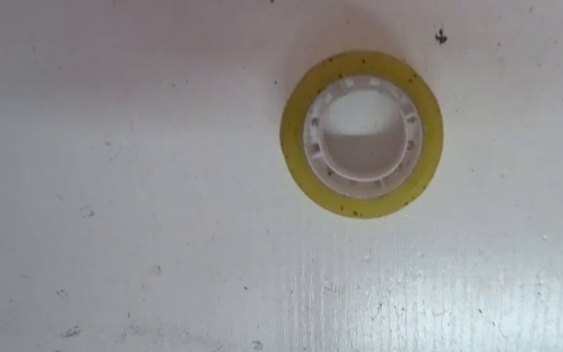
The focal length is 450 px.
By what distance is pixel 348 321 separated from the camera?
17.0 cm

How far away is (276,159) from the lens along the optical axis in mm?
159

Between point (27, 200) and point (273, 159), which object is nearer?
point (273, 159)

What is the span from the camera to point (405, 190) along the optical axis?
134mm

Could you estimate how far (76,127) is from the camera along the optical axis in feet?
0.554

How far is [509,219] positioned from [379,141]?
0.179 ft

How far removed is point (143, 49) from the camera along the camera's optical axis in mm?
158

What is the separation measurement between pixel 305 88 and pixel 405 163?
0.038m

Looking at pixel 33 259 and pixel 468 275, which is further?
pixel 33 259

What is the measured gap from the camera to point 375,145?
15.0 cm

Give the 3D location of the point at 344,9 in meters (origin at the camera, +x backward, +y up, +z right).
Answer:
(-0.142, 0.049, 0.021)

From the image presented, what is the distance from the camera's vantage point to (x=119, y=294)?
0.602 feet

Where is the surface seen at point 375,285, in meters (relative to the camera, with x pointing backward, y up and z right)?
(-0.164, -0.039, 0.036)

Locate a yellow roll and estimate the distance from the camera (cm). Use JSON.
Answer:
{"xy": [362, 135], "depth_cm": 15.1}

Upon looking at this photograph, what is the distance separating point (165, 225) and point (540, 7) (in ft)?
0.472

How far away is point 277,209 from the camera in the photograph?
0.163 meters

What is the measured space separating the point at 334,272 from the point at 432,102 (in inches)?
2.78

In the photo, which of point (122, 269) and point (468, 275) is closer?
point (468, 275)
